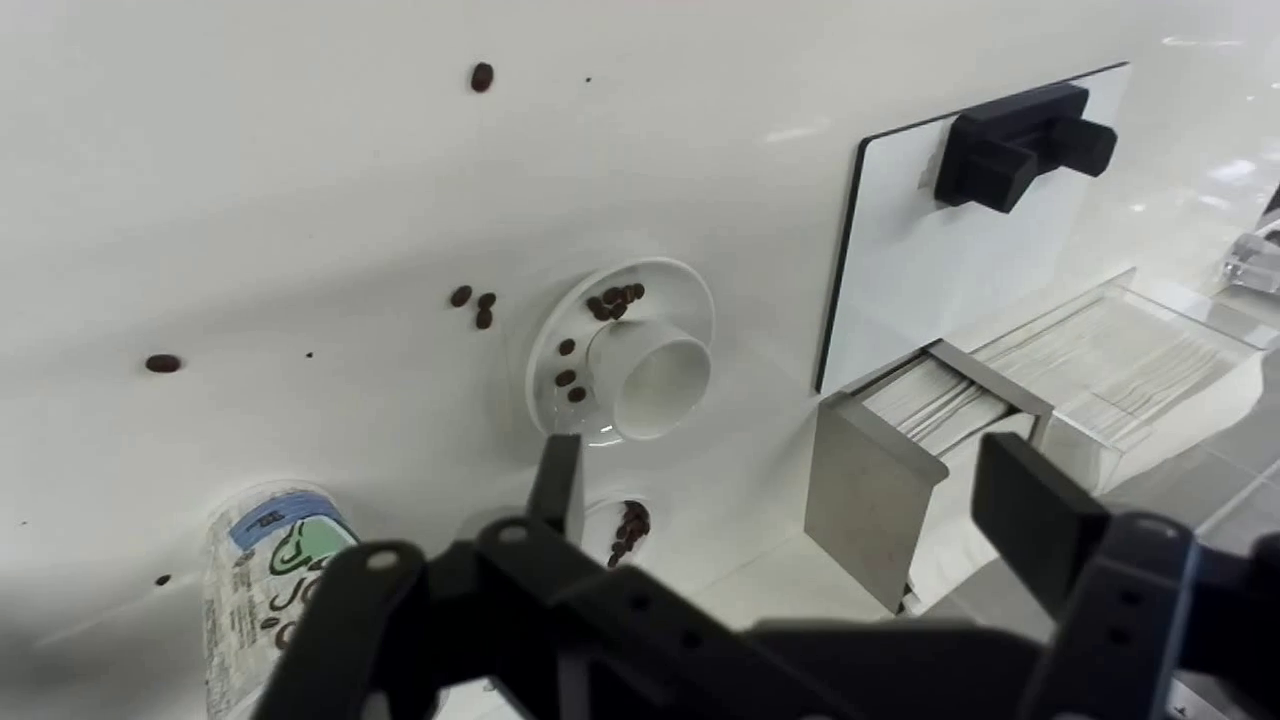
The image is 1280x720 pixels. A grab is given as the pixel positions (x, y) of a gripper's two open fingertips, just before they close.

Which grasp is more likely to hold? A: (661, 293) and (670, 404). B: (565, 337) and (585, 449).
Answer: A

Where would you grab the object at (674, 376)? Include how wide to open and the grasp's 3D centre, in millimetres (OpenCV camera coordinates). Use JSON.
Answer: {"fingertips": [[570, 391], [694, 329]], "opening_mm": 84, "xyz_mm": [-5, -3, 417]}

